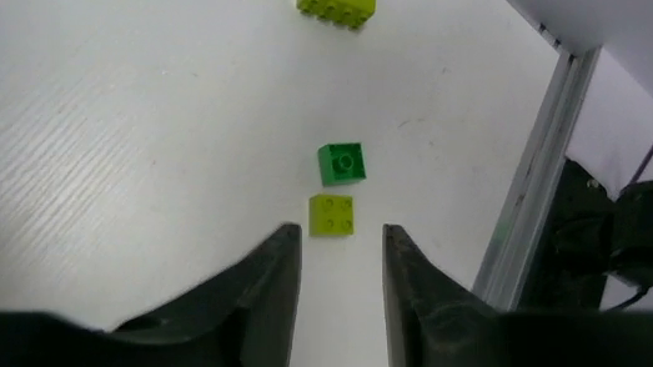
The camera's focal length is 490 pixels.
> Robot self-check: advance 90 millimeters in gripper direction; still short of the green brick seen at [340, 159]?
A: No
B: Yes
B
